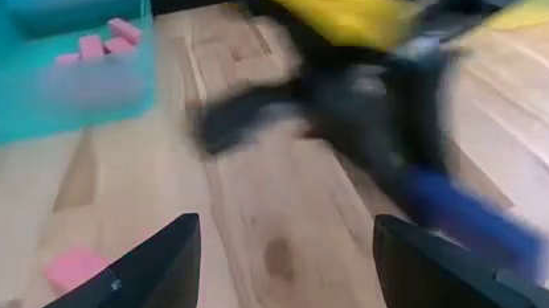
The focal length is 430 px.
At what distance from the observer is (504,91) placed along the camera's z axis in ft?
1.221

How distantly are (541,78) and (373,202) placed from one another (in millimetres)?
218

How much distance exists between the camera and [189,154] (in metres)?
0.344

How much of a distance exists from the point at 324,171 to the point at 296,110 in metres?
0.124

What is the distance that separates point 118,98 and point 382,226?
32.8 centimetres

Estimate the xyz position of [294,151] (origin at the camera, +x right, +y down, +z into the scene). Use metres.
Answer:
(0.015, -0.002, 0.333)

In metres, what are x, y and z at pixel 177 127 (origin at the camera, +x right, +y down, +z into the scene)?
(-0.085, -0.023, 0.373)

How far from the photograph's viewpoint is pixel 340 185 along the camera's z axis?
11.84 inches

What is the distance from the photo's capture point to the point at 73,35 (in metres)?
0.549

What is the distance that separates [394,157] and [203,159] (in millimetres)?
173

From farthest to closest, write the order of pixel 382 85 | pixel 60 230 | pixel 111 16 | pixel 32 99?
pixel 111 16, pixel 32 99, pixel 60 230, pixel 382 85

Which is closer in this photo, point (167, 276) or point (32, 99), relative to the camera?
point (167, 276)

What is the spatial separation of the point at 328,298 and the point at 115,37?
1.374 ft

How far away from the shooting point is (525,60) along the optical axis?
1.341 ft

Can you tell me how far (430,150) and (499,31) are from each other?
1.075 ft

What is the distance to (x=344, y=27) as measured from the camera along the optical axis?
18.0 cm

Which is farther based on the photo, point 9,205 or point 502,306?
point 9,205

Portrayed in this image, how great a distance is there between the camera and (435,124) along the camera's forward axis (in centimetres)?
20.2

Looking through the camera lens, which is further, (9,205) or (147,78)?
(147,78)

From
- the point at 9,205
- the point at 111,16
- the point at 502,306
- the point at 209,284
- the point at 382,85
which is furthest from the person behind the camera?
the point at 111,16

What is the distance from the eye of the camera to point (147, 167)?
0.335 metres

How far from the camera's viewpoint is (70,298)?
62mm

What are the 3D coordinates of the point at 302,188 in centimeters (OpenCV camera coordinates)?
(1.9, 2.4, 30.2)
